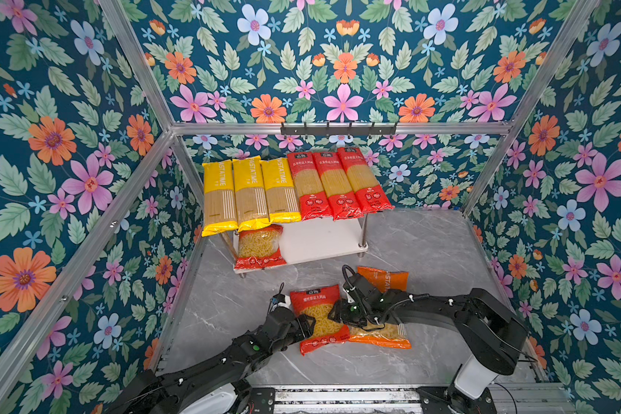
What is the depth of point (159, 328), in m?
0.926
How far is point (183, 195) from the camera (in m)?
1.082
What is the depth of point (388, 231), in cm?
115.1
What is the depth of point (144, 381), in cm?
44.7
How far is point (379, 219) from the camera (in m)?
1.194
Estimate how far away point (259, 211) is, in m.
0.711
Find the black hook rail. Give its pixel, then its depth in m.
(304, 131), 0.936 m
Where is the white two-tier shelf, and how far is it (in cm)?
(303, 241), 102.4 cm
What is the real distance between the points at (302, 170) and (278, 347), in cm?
50.3
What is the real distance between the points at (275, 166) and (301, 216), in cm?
22.5
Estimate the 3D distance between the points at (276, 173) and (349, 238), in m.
0.393
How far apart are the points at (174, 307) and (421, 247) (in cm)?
98.1
